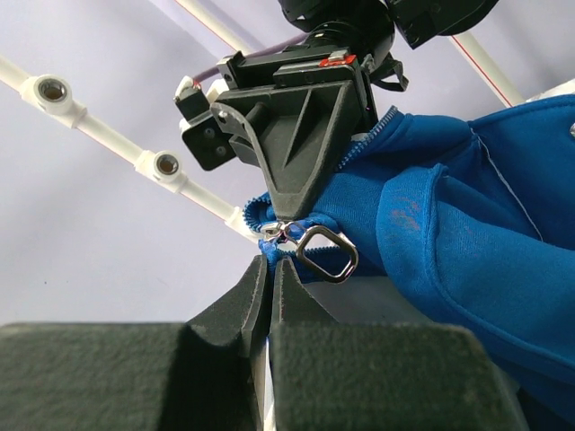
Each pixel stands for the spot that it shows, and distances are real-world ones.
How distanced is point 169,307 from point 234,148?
526 millimetres

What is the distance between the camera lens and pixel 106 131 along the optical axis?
0.457 m

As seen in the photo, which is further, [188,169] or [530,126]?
[188,169]

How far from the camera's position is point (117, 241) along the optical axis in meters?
0.662

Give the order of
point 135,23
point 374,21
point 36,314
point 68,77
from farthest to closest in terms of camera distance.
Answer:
point 135,23
point 68,77
point 36,314
point 374,21

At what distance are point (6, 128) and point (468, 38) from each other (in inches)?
30.58

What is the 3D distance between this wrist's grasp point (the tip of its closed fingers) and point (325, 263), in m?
0.025

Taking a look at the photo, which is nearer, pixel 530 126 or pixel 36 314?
pixel 530 126

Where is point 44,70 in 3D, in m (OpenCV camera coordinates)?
(-0.470, -0.286, 0.665)

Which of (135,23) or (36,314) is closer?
(36,314)

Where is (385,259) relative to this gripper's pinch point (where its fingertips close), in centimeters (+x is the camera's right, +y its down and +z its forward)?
(4.9, -0.1, 0.7)

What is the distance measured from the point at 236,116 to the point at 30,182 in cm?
58.8

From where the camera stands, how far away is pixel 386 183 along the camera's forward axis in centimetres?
17.1

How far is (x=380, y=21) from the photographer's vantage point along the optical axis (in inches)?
9.85

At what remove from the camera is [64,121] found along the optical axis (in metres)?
0.430

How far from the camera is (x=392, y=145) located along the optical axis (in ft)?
0.609

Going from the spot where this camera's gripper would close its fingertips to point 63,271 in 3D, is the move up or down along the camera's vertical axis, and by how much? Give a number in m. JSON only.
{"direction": "down", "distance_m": 0.072}

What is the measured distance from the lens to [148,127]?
74.6cm

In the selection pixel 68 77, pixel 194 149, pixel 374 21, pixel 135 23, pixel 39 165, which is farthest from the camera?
pixel 135 23

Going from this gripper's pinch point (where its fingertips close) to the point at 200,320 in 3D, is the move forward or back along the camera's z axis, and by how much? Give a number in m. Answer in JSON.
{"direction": "back", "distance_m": 0.067}

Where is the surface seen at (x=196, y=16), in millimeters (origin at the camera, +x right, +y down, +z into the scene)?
(-198, -426, 731)

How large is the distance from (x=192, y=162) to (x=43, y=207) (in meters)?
0.293

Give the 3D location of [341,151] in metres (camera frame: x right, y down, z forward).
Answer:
(0.025, -0.034, 0.174)

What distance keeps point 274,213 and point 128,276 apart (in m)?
0.588

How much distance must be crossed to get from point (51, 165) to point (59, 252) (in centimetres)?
16.1

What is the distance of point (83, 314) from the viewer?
23.89 inches

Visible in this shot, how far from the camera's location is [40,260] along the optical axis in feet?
1.958
